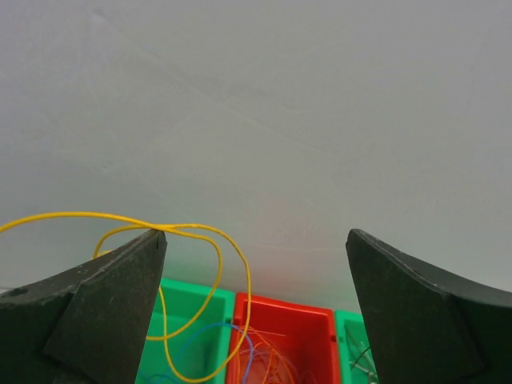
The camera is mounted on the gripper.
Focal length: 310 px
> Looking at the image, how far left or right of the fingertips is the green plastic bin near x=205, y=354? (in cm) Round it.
6cm to the left
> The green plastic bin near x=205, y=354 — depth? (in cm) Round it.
37cm
